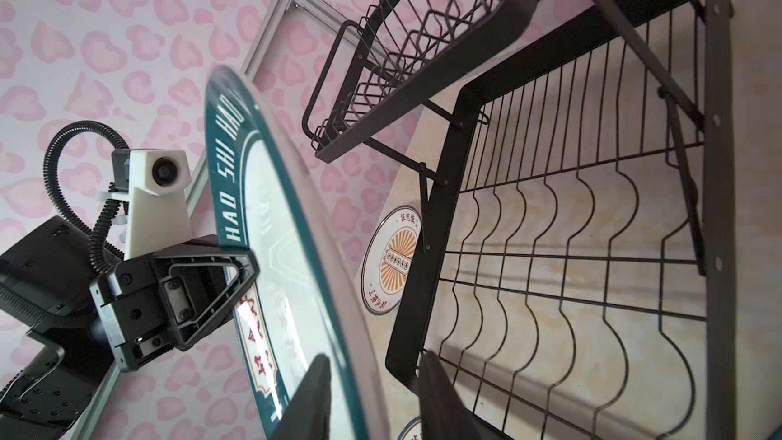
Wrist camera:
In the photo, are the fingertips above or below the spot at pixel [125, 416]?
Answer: Above.
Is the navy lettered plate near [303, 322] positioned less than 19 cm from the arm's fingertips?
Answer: Yes.
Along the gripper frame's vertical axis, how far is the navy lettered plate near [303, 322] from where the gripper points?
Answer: Down: 4.6 cm.
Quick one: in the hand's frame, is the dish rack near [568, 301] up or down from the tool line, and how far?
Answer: Down: 12.6 cm.
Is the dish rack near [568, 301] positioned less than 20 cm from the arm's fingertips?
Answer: No.
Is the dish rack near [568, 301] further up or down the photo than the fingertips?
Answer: Up.
